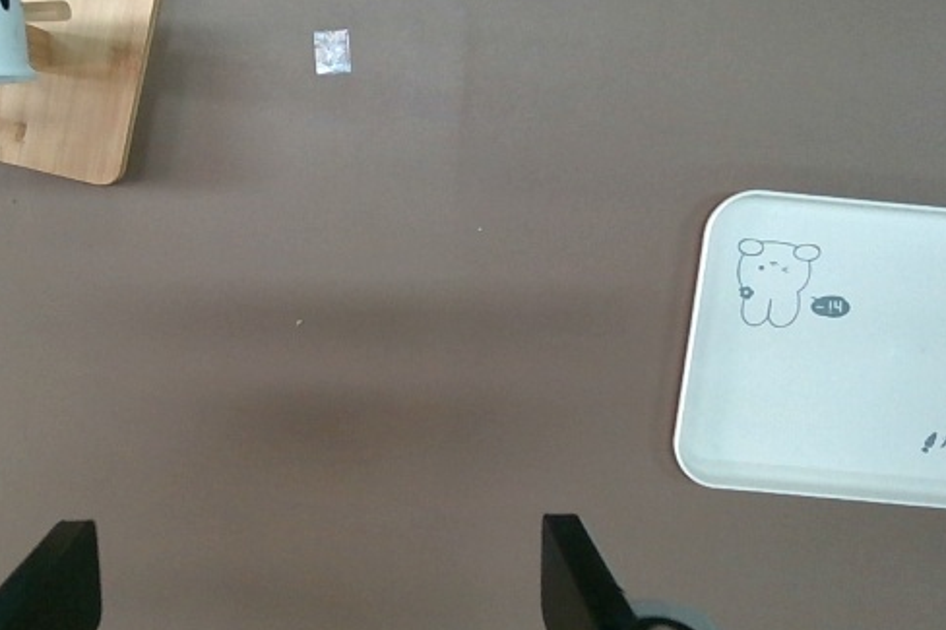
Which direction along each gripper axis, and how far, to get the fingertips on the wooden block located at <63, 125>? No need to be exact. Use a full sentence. You'd move 21 centimetres to the left, 12 centimetres up and 37 centimetres forward.
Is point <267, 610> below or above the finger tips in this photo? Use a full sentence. In the photo, point <267, 610> is below the finger tips.
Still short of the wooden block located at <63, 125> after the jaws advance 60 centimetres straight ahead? No
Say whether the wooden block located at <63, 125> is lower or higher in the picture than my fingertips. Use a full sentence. The wooden block located at <63, 125> is higher in the picture.
